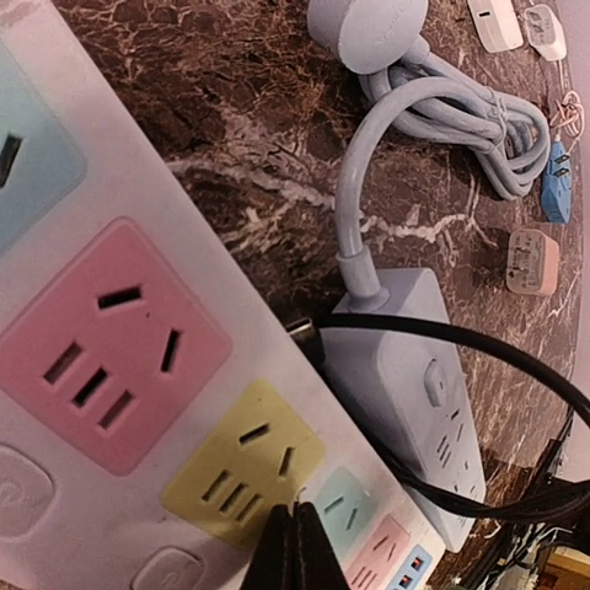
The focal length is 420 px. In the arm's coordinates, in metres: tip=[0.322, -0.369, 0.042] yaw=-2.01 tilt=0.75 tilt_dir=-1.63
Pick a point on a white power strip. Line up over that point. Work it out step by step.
White power strip: at (112, 411)
Where the gripper would land: (283, 512)
Offset right in the image ≈ -0.037 m
Offset up in the image ≈ 0.040 m
Image right, in the arm's axes = (cos(yaw), sin(yaw)) = (cos(-2.01), sin(-2.01)) = (-0.425, -0.905)
Image up, in the arm's axes = (-sin(yaw), cos(yaw)) = (0.905, -0.425)
Move = offset right × image right + offset up × image up = -0.037 × (-0.425, -0.905) + 0.040 × (0.905, -0.425) = (0.052, 0.016) m
New position = tip + move = (0.322, -0.369) + (0.052, 0.016) = (0.374, -0.353) m
Length of the move = √(0.052² + 0.016²) = 0.054 m
Lined up already (within 0.02 m)? 0.054 ≥ 0.02, so no
